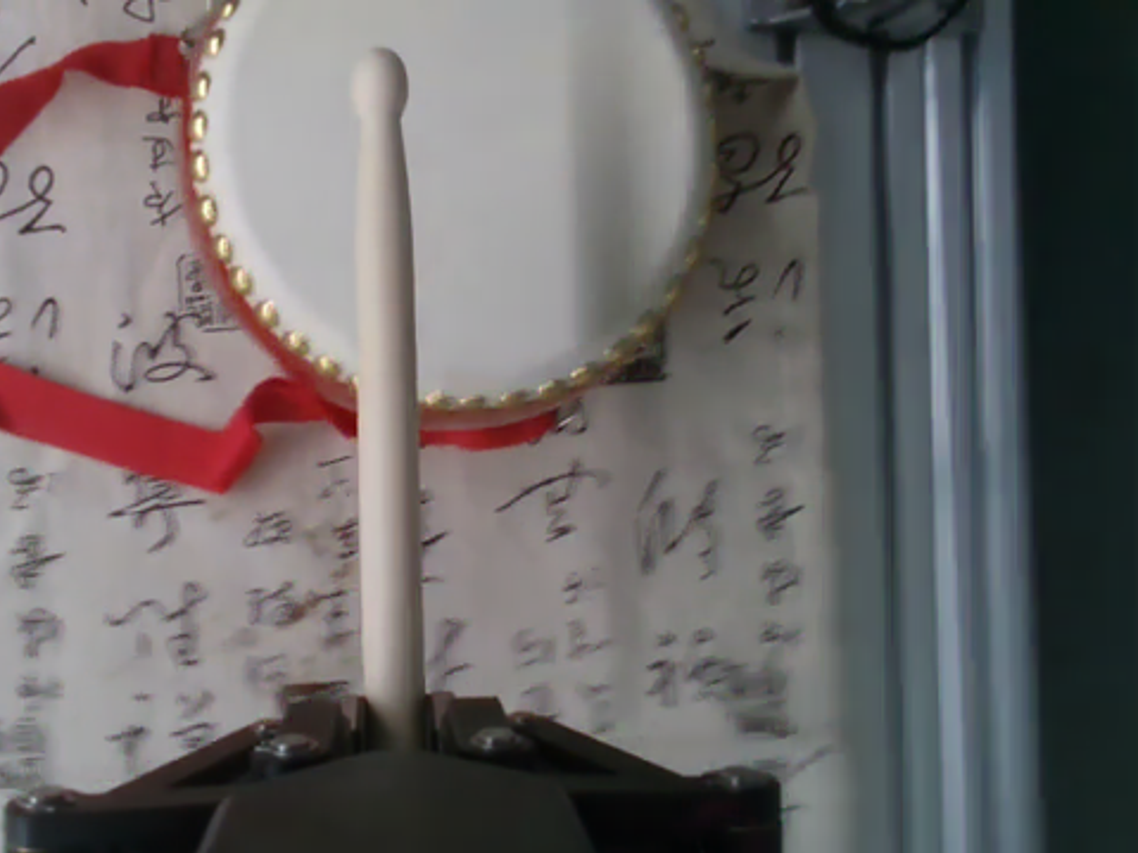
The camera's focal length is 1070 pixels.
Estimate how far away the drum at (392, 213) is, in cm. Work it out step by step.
Real size: about 15.8 cm
Edge pixels: (198, 213), (706, 213)
Apparent size = 706 - 198 = 508 px
Distance from the camera = focal length * real size / apparent size = 1070 * 15.8 / 508 = 33.3 cm
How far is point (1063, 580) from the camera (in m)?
0.589
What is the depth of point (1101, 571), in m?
0.594
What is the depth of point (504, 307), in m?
0.330
